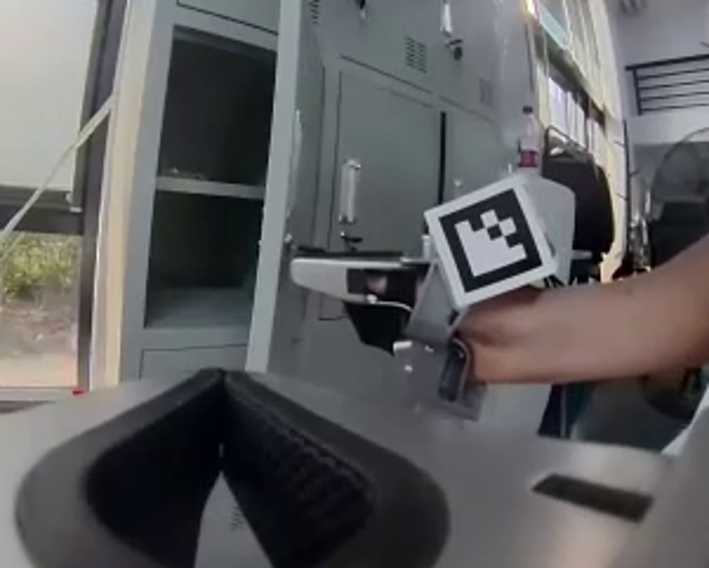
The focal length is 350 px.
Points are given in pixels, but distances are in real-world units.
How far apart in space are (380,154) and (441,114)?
22.4 centimetres

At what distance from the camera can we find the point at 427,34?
69.0cm

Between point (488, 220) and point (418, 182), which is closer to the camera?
point (488, 220)

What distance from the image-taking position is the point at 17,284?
0.778 m

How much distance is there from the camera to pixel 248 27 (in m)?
0.414

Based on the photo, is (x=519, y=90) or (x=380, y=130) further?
(x=519, y=90)

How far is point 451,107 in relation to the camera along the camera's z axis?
2.529 ft

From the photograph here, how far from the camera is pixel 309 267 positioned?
0.994 ft

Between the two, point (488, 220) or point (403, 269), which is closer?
point (488, 220)

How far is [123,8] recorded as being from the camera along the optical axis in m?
0.722

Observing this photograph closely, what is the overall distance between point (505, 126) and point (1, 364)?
1729mm

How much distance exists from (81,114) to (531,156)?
1422 mm

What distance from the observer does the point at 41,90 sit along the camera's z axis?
68.0cm

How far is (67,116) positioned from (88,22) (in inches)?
13.57

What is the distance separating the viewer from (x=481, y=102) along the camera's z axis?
86.2cm

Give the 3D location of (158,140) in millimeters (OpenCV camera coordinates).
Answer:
(-234, -175, 367)

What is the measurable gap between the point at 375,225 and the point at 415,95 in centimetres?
28.3

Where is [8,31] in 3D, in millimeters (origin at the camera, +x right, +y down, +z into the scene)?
(-1006, -755, 548)

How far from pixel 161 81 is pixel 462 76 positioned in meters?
0.715

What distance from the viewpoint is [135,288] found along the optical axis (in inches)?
15.37

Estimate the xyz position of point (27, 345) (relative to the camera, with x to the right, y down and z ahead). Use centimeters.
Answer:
(-101.1, 26.7, 84.4)

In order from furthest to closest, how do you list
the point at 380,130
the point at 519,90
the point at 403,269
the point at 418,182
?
1. the point at 519,90
2. the point at 418,182
3. the point at 380,130
4. the point at 403,269

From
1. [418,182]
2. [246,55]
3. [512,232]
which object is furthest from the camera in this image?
[418,182]
